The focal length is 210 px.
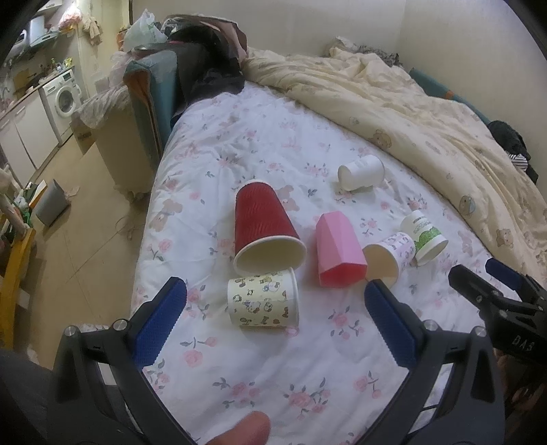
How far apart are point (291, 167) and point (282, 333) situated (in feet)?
1.02

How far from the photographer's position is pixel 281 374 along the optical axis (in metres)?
0.19

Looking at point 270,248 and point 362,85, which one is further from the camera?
point 362,85

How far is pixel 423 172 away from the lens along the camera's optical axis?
423 mm

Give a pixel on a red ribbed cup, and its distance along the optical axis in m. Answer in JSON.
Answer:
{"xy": [263, 226], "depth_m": 0.232}

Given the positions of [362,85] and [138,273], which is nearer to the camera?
[138,273]

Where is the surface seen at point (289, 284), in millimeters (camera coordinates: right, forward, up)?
(15, 202, -65)

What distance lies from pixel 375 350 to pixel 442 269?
21.4 cm

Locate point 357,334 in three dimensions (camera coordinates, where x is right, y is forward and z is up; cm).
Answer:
(10.8, 23.1, -15.1)

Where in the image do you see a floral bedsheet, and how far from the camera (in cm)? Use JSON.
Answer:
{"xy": [239, 359], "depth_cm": 19.2}

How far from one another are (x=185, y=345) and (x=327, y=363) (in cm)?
16.6

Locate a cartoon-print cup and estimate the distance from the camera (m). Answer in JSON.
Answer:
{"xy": [263, 301], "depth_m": 0.196}

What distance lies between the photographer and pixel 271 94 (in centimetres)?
67.2

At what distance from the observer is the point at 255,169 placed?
1.312ft

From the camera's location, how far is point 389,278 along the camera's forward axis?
24.9 centimetres

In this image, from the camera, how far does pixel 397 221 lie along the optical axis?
363 millimetres

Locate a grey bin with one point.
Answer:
(51, 202)

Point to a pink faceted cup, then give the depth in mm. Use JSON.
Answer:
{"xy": [337, 250], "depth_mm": 245}

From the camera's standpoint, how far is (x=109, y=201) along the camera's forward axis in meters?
0.89

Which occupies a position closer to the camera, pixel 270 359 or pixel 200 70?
pixel 270 359

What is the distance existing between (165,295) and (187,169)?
0.33m

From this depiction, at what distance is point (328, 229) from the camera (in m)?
0.28
